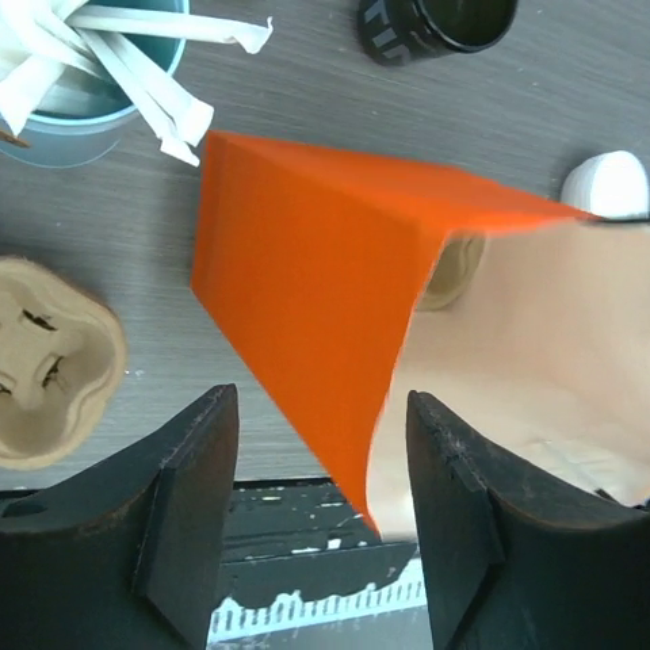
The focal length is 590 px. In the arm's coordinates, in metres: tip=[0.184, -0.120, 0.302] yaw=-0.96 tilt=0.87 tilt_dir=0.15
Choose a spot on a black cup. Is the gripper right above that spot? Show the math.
Black cup: at (412, 30)
Going straight down, the gripper lands at: (128, 311)
Gap right in the picture ≈ 0.179 m
Gap up in the picture ≈ 0.192 m
Picture right, in the arm's axes = (cos(yaw), sin(yaw)) = (cos(-0.96), sin(-0.96)) = (0.574, -0.819)
Picture up, in the arm's axes = (-sin(yaw), cos(yaw)) = (0.819, 0.574)
Move = gap right · picture right + gap up · picture up = 0.179 · (0.574, -0.819) + 0.192 · (0.819, 0.574) = (0.260, -0.036) m
Target = tip + move = (0.184, -0.120) + (0.260, -0.036) = (0.444, -0.156) m
Length of the move = √(0.260² + (-0.036)²) = 0.262 m
Lined up (within 0.02 m)? 0.262 ≥ 0.02, so no
